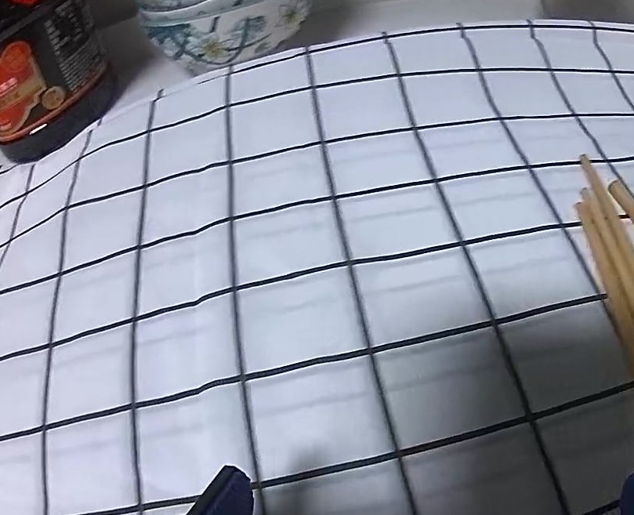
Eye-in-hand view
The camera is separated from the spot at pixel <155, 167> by 0.246 m.
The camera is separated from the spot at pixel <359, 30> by 0.330 m.
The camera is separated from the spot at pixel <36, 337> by 0.198 m.
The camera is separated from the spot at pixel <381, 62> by 0.260 m.
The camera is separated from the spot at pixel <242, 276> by 0.197 m.
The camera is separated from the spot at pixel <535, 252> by 0.184 m.
